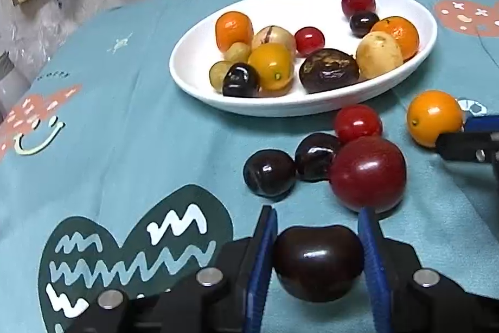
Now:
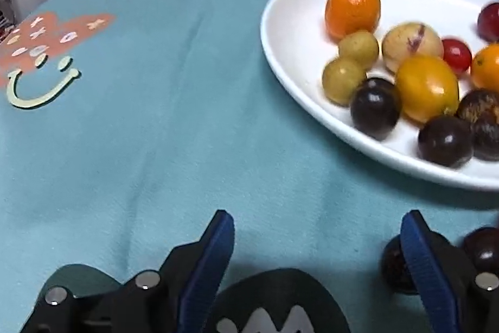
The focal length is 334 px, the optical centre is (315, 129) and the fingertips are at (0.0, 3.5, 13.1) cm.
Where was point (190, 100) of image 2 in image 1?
[134, 117]
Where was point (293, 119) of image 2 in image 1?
[196, 109]
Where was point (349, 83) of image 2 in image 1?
[220, 75]
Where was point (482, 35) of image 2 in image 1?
[346, 18]
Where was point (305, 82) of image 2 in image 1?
[203, 85]
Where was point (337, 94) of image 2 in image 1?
[216, 83]
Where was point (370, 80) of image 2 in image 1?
[238, 68]
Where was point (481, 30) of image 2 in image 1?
[345, 14]
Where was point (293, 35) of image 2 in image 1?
[196, 60]
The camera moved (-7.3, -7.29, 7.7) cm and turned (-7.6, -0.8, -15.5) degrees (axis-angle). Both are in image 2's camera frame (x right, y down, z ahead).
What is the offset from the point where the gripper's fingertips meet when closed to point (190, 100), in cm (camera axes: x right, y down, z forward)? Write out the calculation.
Match in image 1: (134, 117)
Lens distortion: too large to triangulate
Depth ~ 19.4 cm
Right of the camera ~ -7.7 cm
Down from the camera ~ -1.7 cm
From the fingertips = (right, down, depth) - fingertips = (-7.7, -1.7, 19.4) - (0.0, 3.5, 13.1) = (-7.7, -5.2, 6.3) cm
Would closing now pinch that exact spot? no
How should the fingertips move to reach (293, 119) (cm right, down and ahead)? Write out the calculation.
Match in image 1: (196, 109)
Lens distortion: small
Without the rotation = (196, 109) rotated by (7.6, 0.8, 15.5) degrees = (214, 33)
Parallax in y = 33 - 119 = -86 px
Pixels from centre = 33 - 129 = -96 px
Depth = (focal length * move down - pixels from centre * move ahead) / parallax = (334 * (-7.29) - (-96) * 7.7) / (-86) = (-2434.86 - (-739.2)) / (-86) = -1695.66 / (-86) = 19.7 cm
Right of the camera = (x - centre x) * depth / focal length = (293 - 315) * 19.7 / 334 = -1.3 cm
Down from the camera = (y - centre y) * depth / focal length = (119 - 129) * 19.7 / 334 = -0.6 cm
From the fingertips = (right, down, depth) - fingertips = (-1.3, -0.6, 19.7) - (0.0, 3.5, 13.1) = (-1.3, -4.1, 6.6) cm
Would closing now pinch that exact spot? no
